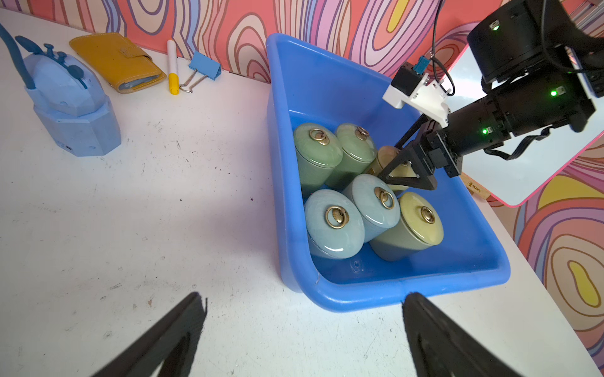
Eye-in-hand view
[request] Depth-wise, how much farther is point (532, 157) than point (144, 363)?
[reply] Point (532, 157) sits 43.1 cm further back.
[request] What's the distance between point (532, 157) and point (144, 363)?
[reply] I get 73.2 cm.
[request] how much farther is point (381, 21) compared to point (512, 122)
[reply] Point (381, 21) is farther by 24.6 cm.
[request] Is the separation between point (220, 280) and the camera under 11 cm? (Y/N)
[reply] N
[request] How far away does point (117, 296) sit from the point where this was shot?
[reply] Close to 20.4 cm.
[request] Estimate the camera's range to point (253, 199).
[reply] 31.7 cm, roughly.
